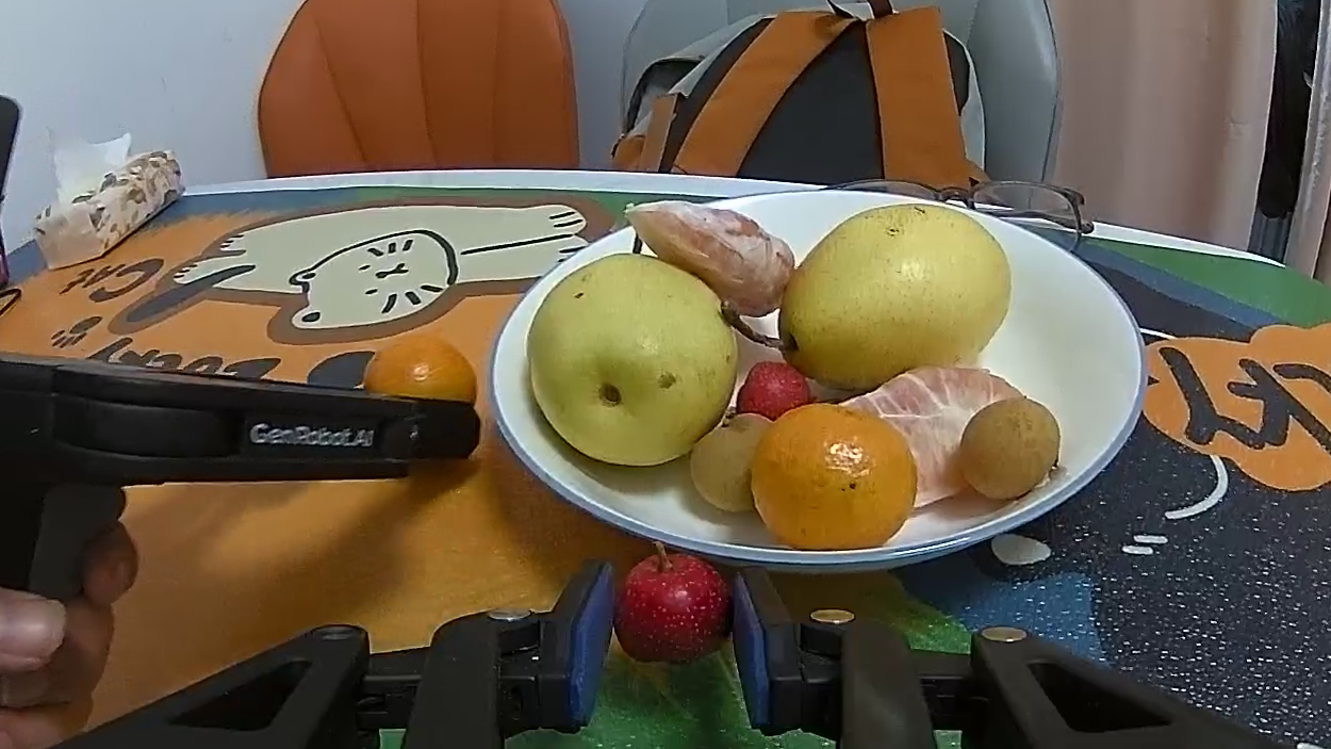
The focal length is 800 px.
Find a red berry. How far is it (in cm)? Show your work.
Position in the image: (674, 601)
Edges: (665, 662), (681, 553)
Size in the image = √((681 − 665)² + (662 − 553)²) = 110 px
Actual size ≈ 1.9 cm
Distance = focal length × actual size / size in the image = 800 × 1.9 / 110 = 13.8 cm
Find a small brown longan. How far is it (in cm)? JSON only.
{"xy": [1011, 442], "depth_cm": 18.9}
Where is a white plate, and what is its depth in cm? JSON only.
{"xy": [1070, 346], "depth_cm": 23.5}
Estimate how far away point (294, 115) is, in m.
1.006
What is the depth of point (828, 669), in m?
0.095
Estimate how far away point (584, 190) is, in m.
0.482
